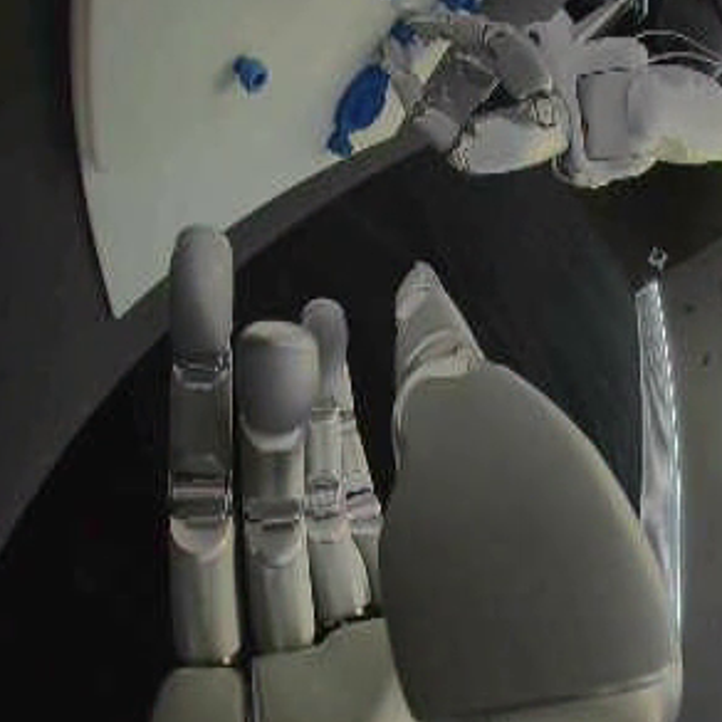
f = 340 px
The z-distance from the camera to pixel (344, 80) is 25.2 centimeters.
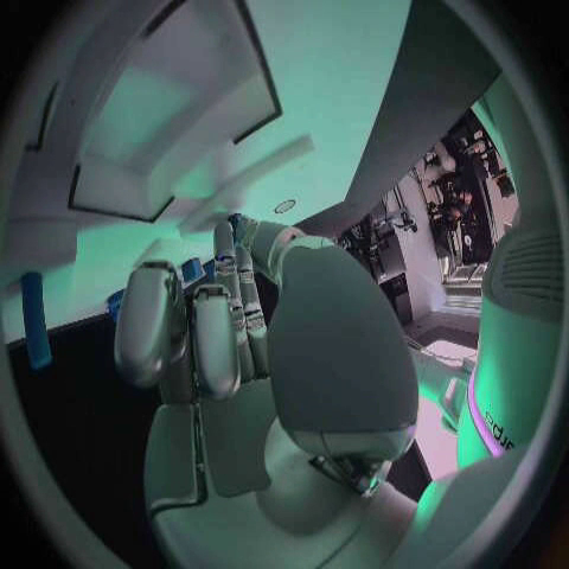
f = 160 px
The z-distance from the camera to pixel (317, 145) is 9.0 centimeters.
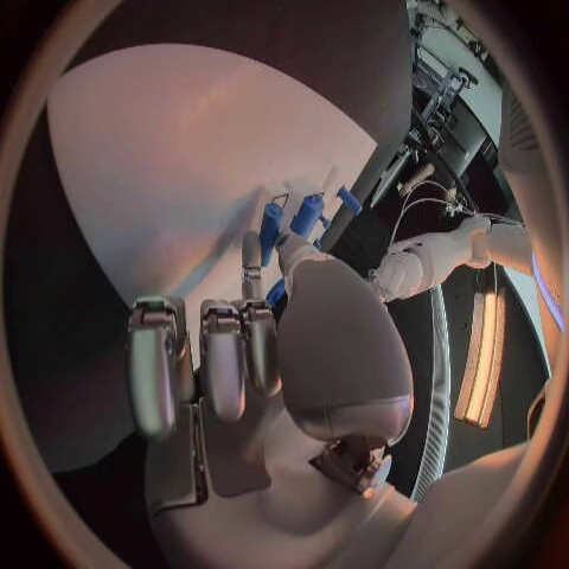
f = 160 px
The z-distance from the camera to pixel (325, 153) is 14.3 centimeters.
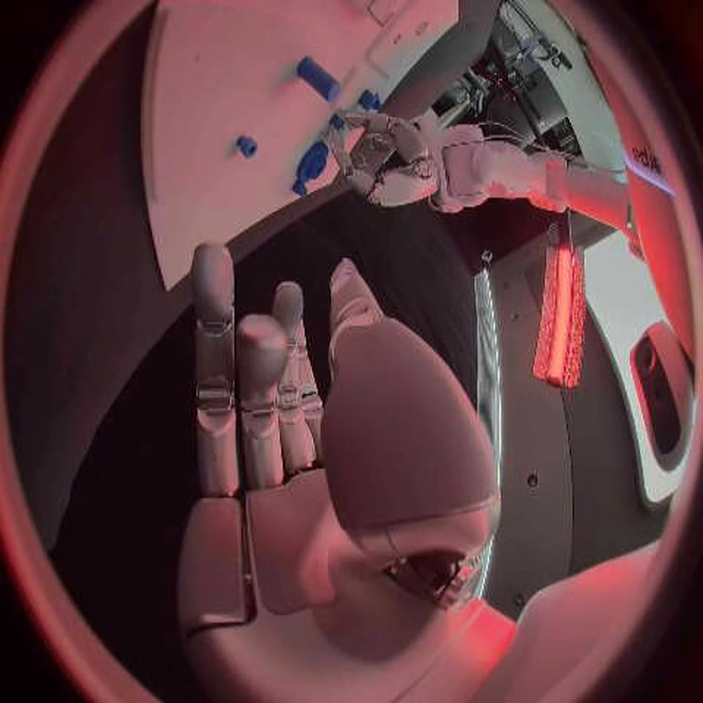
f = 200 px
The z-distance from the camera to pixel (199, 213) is 14.5 centimeters.
